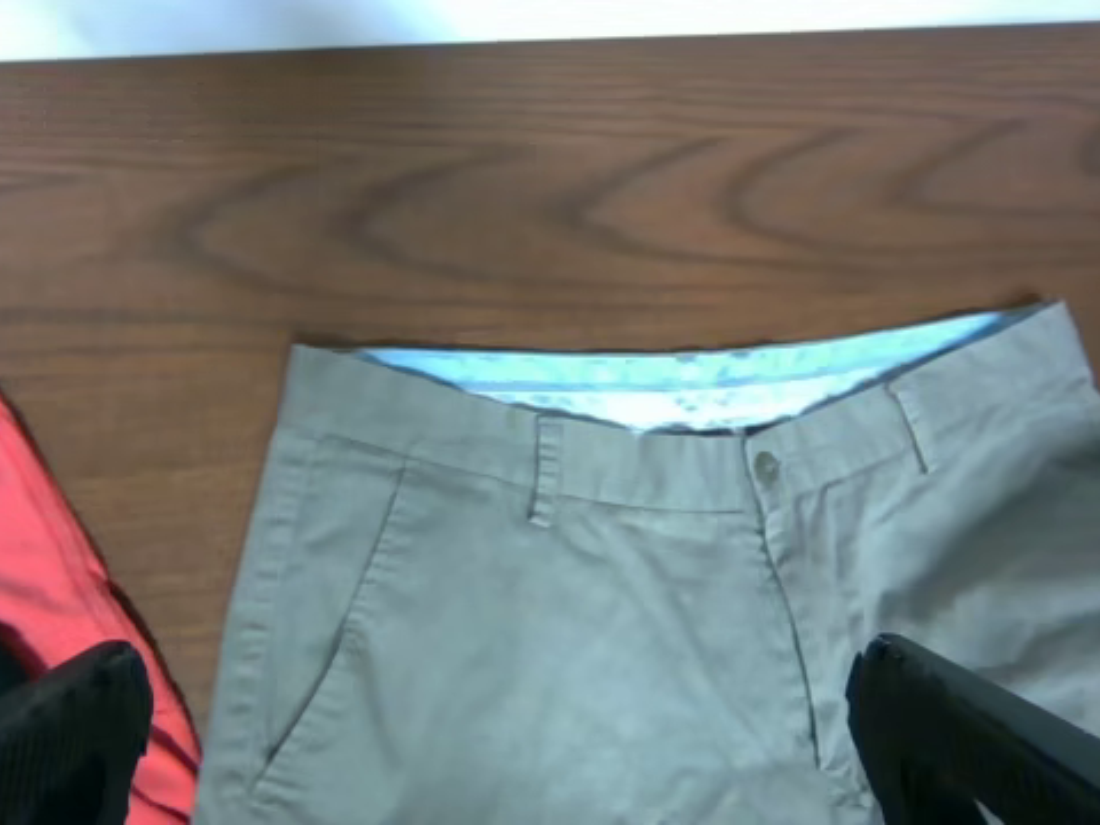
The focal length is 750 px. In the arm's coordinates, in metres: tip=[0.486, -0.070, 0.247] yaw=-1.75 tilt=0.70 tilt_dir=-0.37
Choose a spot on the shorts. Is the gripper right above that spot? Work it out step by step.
Shorts: pixel (567, 599)
Going straight down, the gripper lands at: (409, 613)
Offset right in the picture ≈ 0.073 m
Offset up in the picture ≈ 0.007 m
Picture right, in the arm's axes = (cos(yaw), sin(yaw)) = (cos(-1.75), sin(-1.75)) = (-0.178, -0.984)
Picture up, in the arm's axes = (-sin(yaw), cos(yaw)) = (0.984, -0.178)
Move = offset right × picture right + offset up × picture up = 0.073 × (-0.178, -0.984) + 0.007 × (0.984, -0.178) = (-0.006, -0.073) m
Goal = tip + move = (0.486, -0.070) + (-0.006, -0.073) = (0.480, -0.143) m
Distance to move = √((-0.006)² + (-0.073)²) = 0.073 m
Lined up (within 0.02 m)? 0.073 ≥ 0.02, so no
